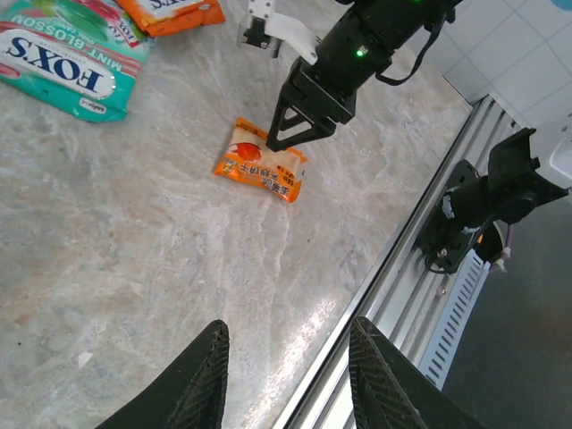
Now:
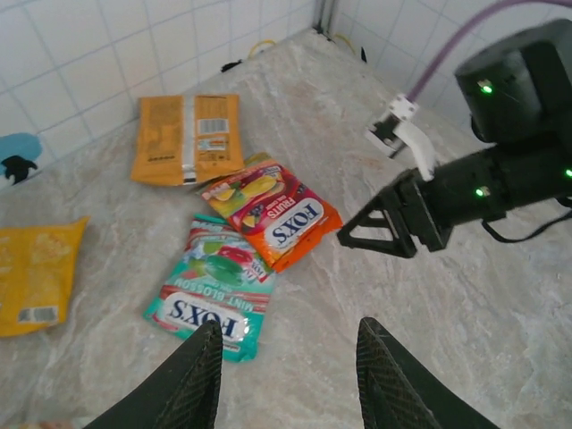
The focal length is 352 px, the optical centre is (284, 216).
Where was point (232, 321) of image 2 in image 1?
[95, 74]
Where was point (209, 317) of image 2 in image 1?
[64, 66]
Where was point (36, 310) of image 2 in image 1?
out of view
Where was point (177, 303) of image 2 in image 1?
[17, 40]
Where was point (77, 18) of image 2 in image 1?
out of view
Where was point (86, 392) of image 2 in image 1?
out of view
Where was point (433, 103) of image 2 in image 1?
out of view
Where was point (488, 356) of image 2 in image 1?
[353, 149]
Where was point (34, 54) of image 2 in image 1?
out of view
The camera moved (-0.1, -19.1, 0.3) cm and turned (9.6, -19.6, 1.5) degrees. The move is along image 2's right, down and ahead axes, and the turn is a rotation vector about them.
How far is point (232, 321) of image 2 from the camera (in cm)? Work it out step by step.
Same point in image 1: (95, 74)
Lens distortion: small
With the camera's turn undone = (95, 74) rotated by (-9.6, 19.6, -1.5) degrees = (233, 153)
Shift in y = 153 − 321 = -168 px
Pixels from centre = 153 − 216 = -63 px
Depth = (focal length × move down − pixels from centre × move ahead) / shift = (352 × (-19.1) − (-63) × 0.3) / (-168) = (-6723.2 − (-18.9)) / (-168) = -6704.3 / (-168) = 39.9 cm
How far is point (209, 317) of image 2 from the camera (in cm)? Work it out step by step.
Same point in image 1: (64, 66)
Lens distortion: small
With the camera's turn undone = (64, 66) rotated by (-9.6, 19.6, -1.5) degrees = (211, 150)
Shift in y = 150 − 317 = -167 px
Pixels from centre = 150 − 216 = -66 px
Depth = (focal length × move down − pixels from centre × move ahead) / shift = (352 × (-19.1) − (-66) × 0.3) / (-167) = (-6723.2 − (-19.8)) / (-167) = -6703.4 / (-167) = 40.1 cm
